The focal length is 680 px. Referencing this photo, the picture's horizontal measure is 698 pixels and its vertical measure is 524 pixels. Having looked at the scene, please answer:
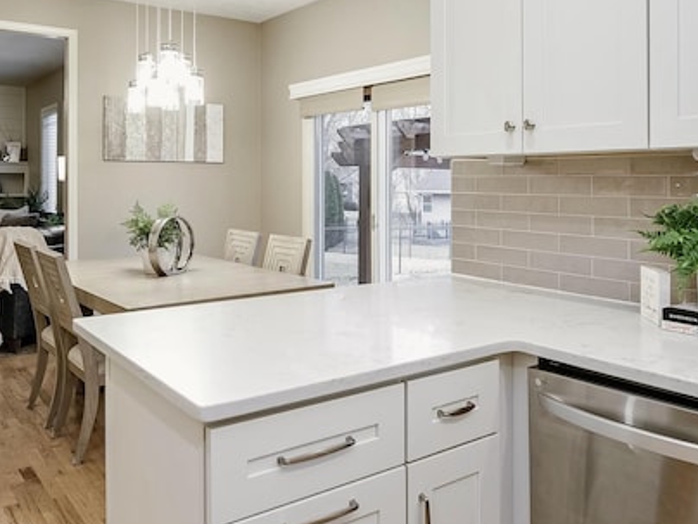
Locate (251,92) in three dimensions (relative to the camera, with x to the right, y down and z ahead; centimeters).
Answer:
(-81, -140, 556)

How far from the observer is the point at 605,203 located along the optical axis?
6.62 feet

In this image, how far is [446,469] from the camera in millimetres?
1429

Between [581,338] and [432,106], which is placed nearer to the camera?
[581,338]

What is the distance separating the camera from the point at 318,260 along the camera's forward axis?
520cm

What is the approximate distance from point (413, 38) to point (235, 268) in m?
1.76

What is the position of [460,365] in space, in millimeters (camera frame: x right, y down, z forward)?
(240, 223, 1472)

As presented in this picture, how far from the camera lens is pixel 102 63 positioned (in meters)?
4.84

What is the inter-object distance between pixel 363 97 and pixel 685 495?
12.0 feet

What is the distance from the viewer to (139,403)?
140cm

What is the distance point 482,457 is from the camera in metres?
1.51

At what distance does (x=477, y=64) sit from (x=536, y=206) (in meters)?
0.52

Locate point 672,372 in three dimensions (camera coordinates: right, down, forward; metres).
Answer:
(0.61, 0.21, 1.29)

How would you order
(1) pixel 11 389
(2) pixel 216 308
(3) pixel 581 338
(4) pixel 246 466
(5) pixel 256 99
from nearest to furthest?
1. (4) pixel 246 466
2. (3) pixel 581 338
3. (2) pixel 216 308
4. (1) pixel 11 389
5. (5) pixel 256 99

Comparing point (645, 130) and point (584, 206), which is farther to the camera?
point (584, 206)

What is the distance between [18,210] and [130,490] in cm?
821

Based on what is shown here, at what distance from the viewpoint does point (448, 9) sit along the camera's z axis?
2.07 metres

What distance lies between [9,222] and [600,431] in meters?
6.79

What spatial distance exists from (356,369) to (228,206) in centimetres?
438

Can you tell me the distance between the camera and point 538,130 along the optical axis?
1844mm

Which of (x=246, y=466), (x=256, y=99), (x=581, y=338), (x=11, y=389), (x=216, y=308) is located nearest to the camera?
(x=246, y=466)

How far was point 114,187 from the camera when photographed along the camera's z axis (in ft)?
16.2

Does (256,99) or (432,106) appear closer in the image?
(432,106)
